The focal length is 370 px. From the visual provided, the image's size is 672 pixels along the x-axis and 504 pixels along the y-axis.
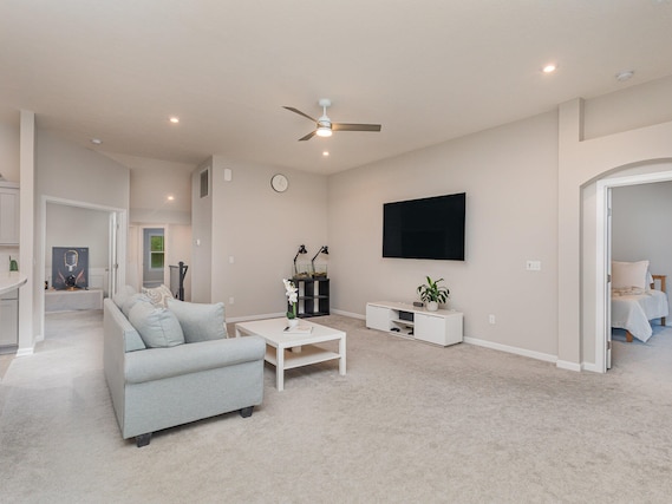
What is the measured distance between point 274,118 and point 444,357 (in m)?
3.51

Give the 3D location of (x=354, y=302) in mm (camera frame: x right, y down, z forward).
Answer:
(364, 957, 6925)

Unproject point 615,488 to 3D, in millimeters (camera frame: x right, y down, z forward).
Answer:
(1489, 1256, 1902)

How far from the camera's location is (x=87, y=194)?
585 centimetres

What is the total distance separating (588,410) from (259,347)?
2.63m

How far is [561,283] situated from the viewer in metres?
3.92

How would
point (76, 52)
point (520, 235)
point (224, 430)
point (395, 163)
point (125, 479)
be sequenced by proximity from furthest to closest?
point (395, 163) > point (520, 235) > point (76, 52) > point (224, 430) > point (125, 479)

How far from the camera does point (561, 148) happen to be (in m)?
3.89

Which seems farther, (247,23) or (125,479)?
(247,23)

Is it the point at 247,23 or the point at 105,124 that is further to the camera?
the point at 105,124

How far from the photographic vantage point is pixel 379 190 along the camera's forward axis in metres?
6.40

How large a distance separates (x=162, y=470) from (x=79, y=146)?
5355mm

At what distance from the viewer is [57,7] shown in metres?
2.54

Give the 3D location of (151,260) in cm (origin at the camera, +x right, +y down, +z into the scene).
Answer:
(-473, 22, 969)

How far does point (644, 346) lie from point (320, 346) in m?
4.26

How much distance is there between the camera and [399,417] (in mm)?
2753

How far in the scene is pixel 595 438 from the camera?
7.91 feet

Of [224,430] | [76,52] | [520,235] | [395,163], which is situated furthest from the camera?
[395,163]

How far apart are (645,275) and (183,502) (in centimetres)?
707

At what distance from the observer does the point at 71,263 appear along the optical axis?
26.9 ft

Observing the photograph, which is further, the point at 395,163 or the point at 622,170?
the point at 395,163

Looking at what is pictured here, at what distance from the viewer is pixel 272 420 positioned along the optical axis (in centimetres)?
272

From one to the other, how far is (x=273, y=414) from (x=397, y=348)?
2.25m
